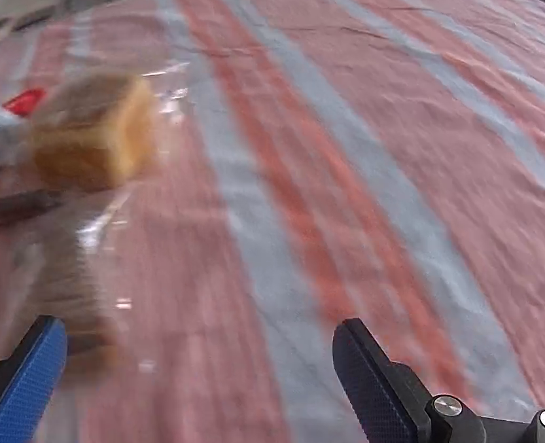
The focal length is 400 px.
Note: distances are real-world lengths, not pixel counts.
**Measure the spot at 242,93 to the spot at 285,330, straight line.**
18.3 cm

**Tell me how far into the scene the spot at 285,330 sits, measured from the camera.**
17.1 cm

**I'm trying to figure out if the spot at 13,70 or the spot at 69,402 is closer to the camera. Which?**
the spot at 69,402

**Depth reading at the spot at 242,93?**
28.5 cm

**Report the point-to-point distance between the spot at 298,324 and the spot at 360,183.**
8.9 cm

**Between the spot at 69,402 and the spot at 237,220, how far is it?**
12.4 cm

**what is distance of the spot at 237,220 to the camera**
21.1 cm

